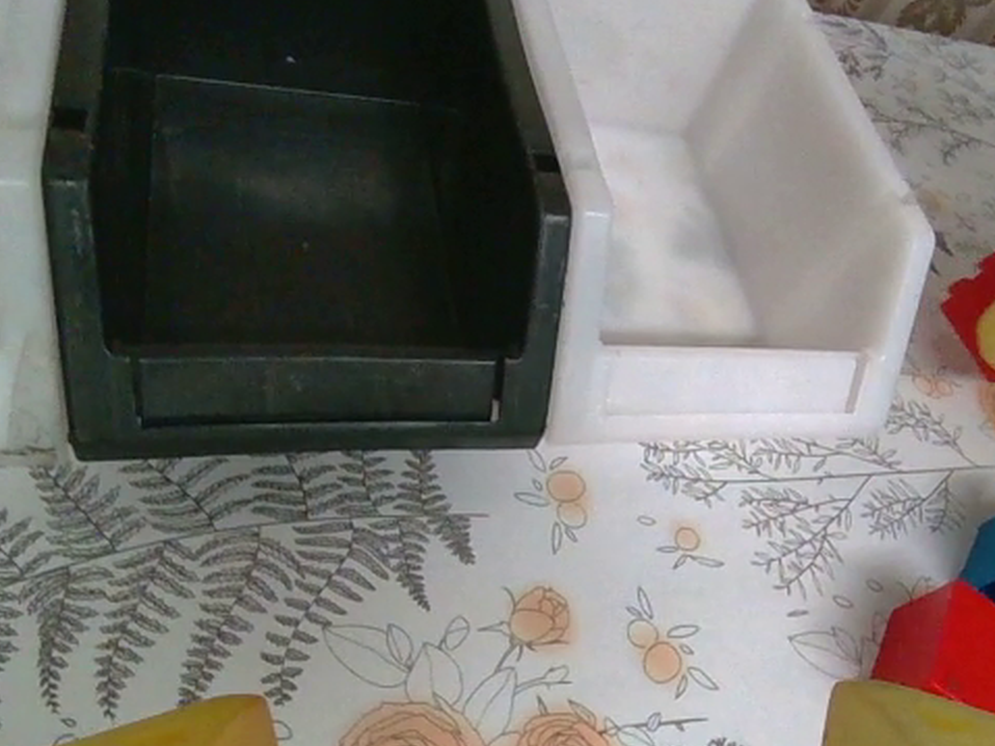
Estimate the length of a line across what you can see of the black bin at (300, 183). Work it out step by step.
Actual size ≈ 12.0 cm
Edge pixels: (45, 198), (562, 183)
Size in pixels = √((562 - 45)² + (198 - 183)²) = 517 px
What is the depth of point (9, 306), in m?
0.18
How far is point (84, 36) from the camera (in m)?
0.19
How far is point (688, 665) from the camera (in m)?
0.24
